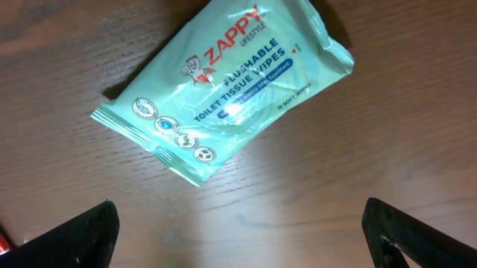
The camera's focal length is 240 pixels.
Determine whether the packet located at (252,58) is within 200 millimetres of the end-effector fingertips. yes
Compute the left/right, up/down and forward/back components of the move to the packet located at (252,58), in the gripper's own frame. right 8 millimetres, up 55 millimetres, forward 52 millimetres
